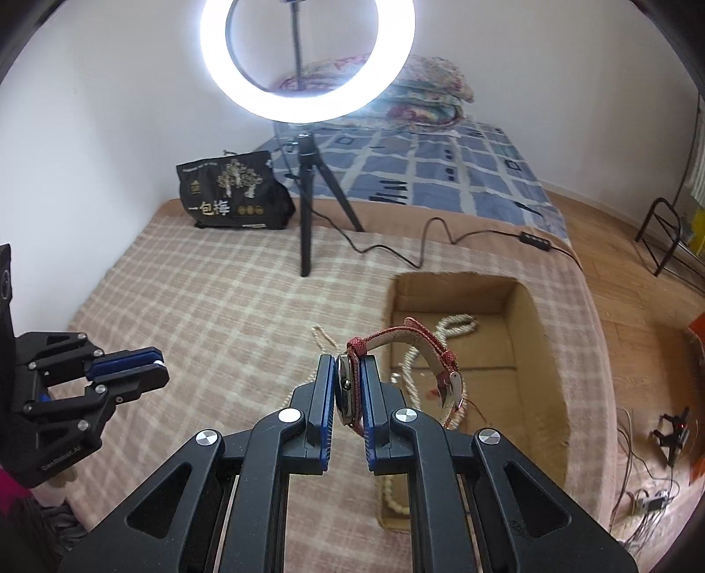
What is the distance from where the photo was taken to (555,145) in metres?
1.01

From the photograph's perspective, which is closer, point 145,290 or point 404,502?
point 404,502

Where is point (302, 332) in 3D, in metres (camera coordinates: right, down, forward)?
(-0.055, 0.049, 0.334)

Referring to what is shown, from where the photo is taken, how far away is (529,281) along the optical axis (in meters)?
0.36

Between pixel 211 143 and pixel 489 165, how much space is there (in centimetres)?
88.2

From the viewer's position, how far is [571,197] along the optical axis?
1.18 metres

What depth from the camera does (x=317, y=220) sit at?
1.605ft

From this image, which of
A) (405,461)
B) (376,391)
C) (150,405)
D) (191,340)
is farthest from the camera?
(191,340)

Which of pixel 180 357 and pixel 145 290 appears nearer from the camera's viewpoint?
pixel 180 357

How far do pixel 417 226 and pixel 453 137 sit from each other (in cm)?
68.8

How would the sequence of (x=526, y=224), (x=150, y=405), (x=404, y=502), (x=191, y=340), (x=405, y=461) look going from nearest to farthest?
(x=405, y=461)
(x=404, y=502)
(x=150, y=405)
(x=191, y=340)
(x=526, y=224)

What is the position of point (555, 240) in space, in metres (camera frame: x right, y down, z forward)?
(0.426, -0.106, 0.425)

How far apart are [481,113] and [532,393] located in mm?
1461

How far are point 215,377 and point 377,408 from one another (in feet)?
0.92

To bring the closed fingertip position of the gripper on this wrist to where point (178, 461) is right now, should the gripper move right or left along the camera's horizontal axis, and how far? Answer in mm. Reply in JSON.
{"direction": "left", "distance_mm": 46}

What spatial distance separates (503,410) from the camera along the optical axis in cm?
23.9

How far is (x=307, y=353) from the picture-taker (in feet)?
1.03

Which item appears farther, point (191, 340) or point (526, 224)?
point (526, 224)

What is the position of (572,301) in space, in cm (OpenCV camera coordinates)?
(35.7, 1.4, 31.9)

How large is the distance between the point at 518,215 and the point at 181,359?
69.5 cm

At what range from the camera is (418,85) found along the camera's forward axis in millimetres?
724

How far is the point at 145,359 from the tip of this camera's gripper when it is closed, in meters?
0.13

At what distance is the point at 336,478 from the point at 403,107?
3.578 ft

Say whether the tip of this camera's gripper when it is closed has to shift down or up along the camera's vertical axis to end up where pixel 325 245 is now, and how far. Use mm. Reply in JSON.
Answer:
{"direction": "up", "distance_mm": 114}

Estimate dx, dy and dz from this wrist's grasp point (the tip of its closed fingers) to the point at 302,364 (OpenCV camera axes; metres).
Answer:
(-0.052, 0.046, 0.175)

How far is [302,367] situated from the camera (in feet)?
0.99

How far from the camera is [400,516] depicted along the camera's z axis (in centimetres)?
18.3
